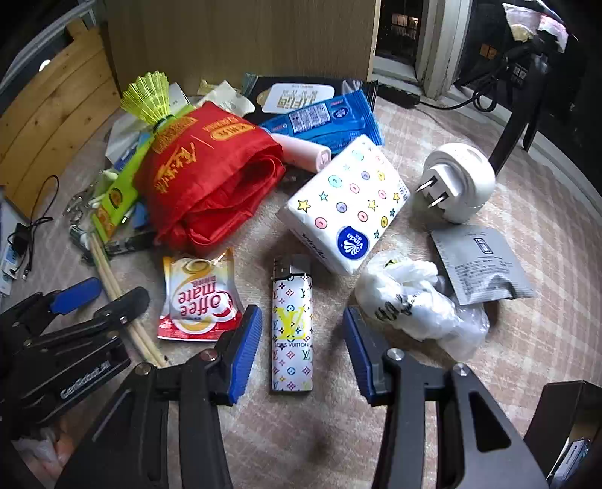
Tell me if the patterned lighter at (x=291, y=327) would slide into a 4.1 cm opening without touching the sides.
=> yes
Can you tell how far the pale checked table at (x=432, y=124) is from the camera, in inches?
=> about 7.9 in
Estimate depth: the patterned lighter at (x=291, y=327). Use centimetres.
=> about 12.2 cm
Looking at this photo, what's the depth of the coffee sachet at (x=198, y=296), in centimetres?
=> about 13.3 cm
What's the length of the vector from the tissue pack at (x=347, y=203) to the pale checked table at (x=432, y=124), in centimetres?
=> about 18.7 cm
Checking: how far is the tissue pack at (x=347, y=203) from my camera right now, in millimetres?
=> about 119 mm
